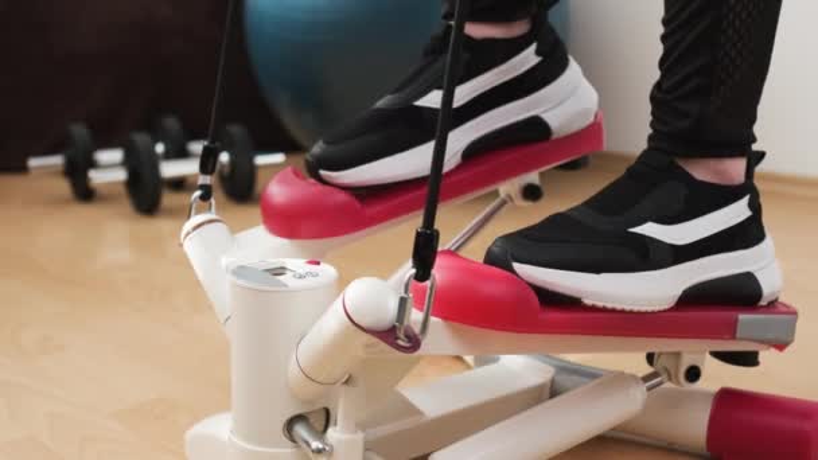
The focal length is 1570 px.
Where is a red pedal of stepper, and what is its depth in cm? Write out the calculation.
Location: (528, 316)
Edge pixels: (412, 289), (786, 343)
Size in pixels = √((786 − 412)² + (343 − 289)²) = 378 px
Actual size ≈ 31.1 cm
Depth = focal length × actual size / size in pixels = 1570 × 31.1 / 378 = 129.2 cm
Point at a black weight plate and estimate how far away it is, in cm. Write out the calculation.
Location: (143, 174)
Edge pixels: (137, 132), (147, 213)
Size in pixels = √((147 − 137)² + (213 − 132)²) = 82 px
Actual size ≈ 12.9 cm
Depth = focal length × actual size / size in pixels = 1570 × 12.9 / 82 = 247.0 cm
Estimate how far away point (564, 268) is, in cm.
131.3
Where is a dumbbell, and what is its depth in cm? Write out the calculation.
Location: (166, 170)
Edge pixels: (69, 175), (281, 162)
Size in pixels = √((281 − 69)² + (175 − 162)²) = 212 px
Actual size ≈ 35.3 cm
Depth = focal length × actual size / size in pixels = 1570 × 35.3 / 212 = 261.4 cm
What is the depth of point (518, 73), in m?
1.57
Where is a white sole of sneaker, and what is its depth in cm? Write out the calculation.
Location: (545, 102)
Edge pixels: (332, 183), (593, 89)
Size in pixels = √((593 − 332)² + (183 − 89)²) = 277 px
Actual size ≈ 27.8 cm
Depth = focal length × actual size / size in pixels = 1570 × 27.8 / 277 = 157.6 cm
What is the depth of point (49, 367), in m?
1.71
